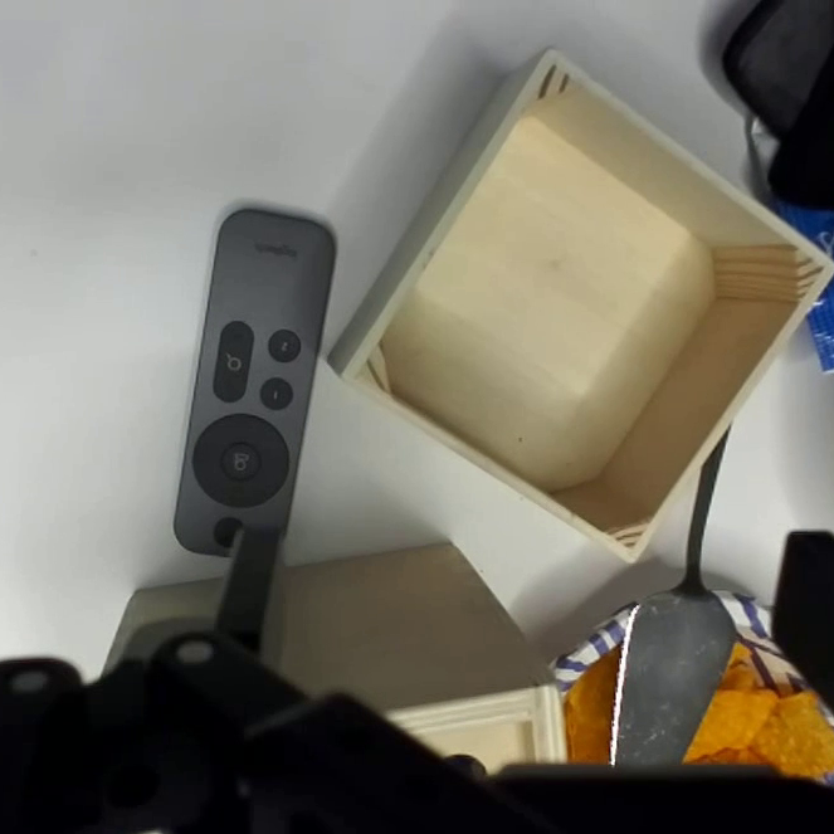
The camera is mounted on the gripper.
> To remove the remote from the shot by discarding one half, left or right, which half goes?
left
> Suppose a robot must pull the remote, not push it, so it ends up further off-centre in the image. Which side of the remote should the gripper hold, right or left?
left
